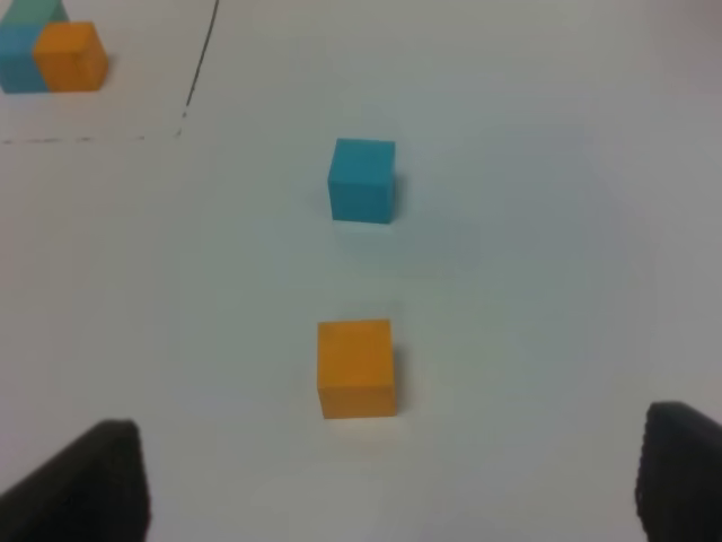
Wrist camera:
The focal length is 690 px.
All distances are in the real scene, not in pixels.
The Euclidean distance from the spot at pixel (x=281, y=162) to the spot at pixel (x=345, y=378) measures 213mm.
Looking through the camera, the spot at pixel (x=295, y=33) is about 618mm away.
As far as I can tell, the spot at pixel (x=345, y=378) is 358mm from the camera.
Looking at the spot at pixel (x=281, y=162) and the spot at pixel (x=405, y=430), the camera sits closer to the spot at pixel (x=405, y=430).
